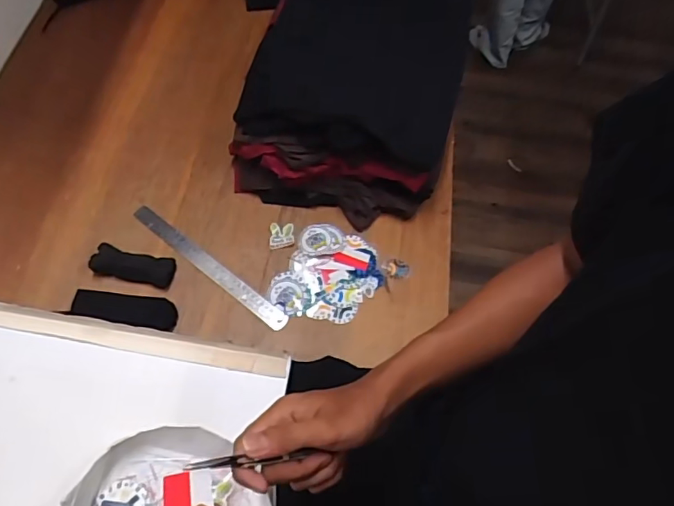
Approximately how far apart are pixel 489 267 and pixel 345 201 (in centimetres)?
99.1

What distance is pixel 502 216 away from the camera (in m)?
1.830

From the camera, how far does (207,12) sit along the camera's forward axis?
1098 mm

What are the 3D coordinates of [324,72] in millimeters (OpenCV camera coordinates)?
(-28, -407, 1151)

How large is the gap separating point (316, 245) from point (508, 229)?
114.6 centimetres

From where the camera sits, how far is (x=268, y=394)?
58.9 cm

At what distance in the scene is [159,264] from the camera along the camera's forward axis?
32.01 inches

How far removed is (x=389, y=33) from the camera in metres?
1.153

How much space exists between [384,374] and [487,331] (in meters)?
0.106

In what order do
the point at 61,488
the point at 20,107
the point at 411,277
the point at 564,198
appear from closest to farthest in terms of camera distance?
the point at 61,488
the point at 411,277
the point at 20,107
the point at 564,198

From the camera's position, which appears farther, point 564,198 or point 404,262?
point 564,198

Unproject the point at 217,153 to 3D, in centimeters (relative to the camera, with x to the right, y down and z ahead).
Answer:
(-21.6, -18.0, 92.7)

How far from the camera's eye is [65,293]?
81.9 centimetres

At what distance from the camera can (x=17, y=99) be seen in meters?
0.981

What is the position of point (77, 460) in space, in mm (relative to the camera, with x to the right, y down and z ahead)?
(-278, 222, 546)

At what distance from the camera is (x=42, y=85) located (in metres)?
0.996

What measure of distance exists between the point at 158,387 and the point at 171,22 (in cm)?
80.0

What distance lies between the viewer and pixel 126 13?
1059 millimetres

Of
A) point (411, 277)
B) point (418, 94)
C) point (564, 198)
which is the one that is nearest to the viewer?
point (411, 277)

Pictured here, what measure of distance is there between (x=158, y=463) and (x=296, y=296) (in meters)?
0.341

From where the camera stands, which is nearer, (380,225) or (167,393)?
(167,393)

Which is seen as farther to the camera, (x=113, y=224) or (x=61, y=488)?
(x=113, y=224)

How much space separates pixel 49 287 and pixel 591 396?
2.629 ft
